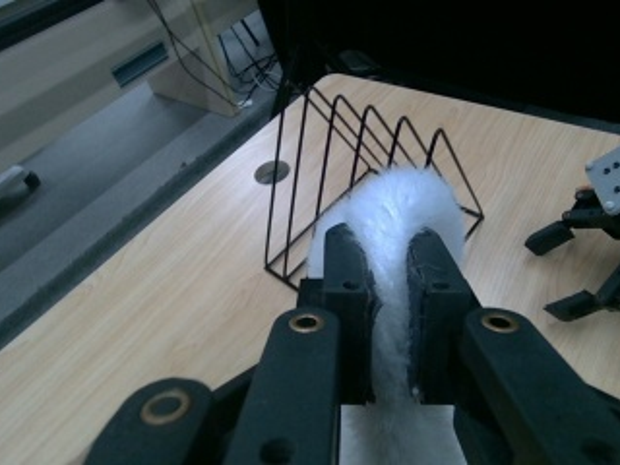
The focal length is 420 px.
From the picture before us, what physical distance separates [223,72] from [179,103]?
0.352 metres

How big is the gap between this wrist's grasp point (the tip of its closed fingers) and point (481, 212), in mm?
377

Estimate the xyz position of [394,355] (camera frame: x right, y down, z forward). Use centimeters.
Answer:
(1.8, 2.6, 8.9)

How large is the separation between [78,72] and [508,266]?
1.385m

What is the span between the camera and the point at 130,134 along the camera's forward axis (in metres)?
1.868

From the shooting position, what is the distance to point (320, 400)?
5.3 centimetres

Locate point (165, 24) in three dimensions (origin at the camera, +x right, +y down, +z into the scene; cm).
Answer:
(-48.8, -70.7, 144.3)

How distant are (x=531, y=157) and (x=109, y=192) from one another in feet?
5.010

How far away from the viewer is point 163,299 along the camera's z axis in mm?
470

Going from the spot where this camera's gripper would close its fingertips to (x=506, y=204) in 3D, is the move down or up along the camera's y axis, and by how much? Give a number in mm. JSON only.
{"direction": "up", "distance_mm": 38}

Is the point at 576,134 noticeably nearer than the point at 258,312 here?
No

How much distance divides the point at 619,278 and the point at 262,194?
15.48 inches

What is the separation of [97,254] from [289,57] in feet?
3.123

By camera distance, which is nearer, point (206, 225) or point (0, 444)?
point (0, 444)

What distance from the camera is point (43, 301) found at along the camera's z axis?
1333 mm

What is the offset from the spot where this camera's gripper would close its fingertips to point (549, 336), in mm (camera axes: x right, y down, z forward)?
(191, 84, 241)

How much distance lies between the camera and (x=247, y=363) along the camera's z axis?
397 millimetres

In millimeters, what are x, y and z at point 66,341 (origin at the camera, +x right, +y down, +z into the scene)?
(-257, 116, 457)

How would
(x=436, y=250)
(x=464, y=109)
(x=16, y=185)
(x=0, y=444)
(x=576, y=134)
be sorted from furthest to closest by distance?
(x=16, y=185) → (x=464, y=109) → (x=576, y=134) → (x=0, y=444) → (x=436, y=250)

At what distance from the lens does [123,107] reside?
2.053 metres

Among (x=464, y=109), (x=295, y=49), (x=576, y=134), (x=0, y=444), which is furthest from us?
(x=295, y=49)

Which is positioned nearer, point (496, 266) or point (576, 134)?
point (496, 266)

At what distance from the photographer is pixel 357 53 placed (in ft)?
5.733

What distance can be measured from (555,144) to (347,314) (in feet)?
1.755

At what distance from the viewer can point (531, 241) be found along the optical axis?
0.393m

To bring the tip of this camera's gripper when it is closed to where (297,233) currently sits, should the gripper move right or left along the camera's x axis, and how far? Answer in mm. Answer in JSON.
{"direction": "left", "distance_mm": 31}

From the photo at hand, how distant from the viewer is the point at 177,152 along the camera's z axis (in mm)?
1711
